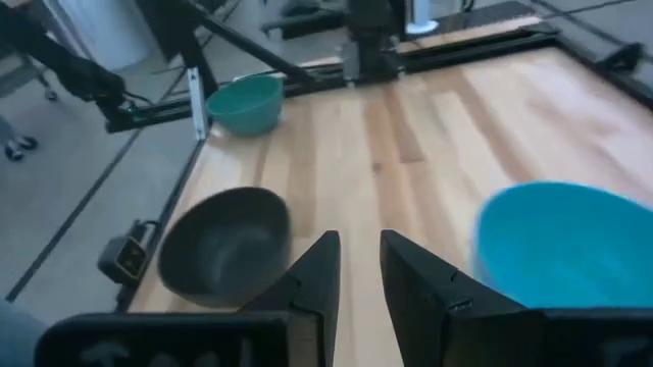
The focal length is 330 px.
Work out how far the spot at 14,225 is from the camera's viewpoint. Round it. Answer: 7 feet
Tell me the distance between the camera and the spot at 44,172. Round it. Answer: 8 feet
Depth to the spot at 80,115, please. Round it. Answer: 10 feet
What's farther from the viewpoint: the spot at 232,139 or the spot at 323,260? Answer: The spot at 232,139
